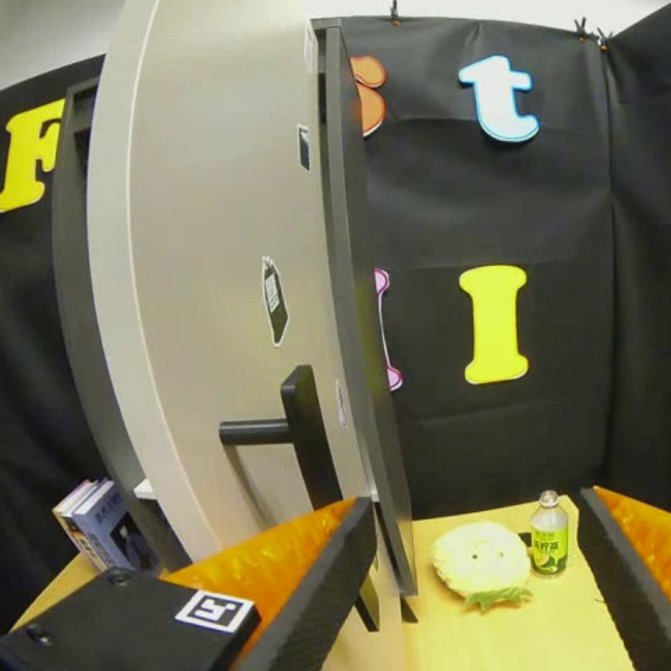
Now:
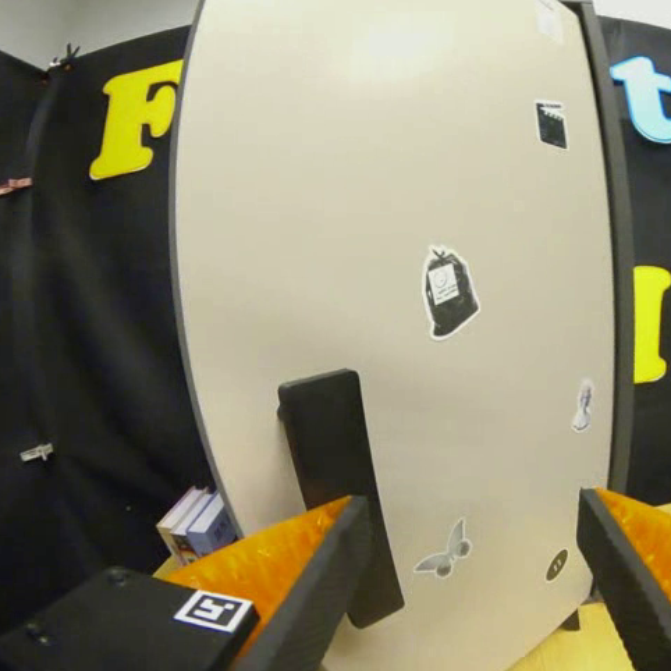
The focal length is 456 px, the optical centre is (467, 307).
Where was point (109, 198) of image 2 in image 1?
[11, 228]
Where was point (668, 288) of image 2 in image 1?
[523, 286]
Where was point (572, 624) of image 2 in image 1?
[409, 616]
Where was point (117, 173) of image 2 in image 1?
[17, 205]
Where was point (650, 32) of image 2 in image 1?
[515, 30]
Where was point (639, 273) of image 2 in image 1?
[490, 273]
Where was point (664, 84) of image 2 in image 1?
[521, 81]
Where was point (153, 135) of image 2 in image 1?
[45, 170]
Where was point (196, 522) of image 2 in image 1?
[79, 509]
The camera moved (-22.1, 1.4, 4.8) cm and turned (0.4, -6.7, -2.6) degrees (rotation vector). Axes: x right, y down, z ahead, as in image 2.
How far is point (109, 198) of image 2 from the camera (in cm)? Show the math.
Match in image 1: (11, 228)
Lens distortion: too large to triangulate
Depth ≈ 73.8 cm
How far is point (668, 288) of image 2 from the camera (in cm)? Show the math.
Match in image 1: (523, 286)
Lens distortion: too large to triangulate
Depth ≈ 102.7 cm
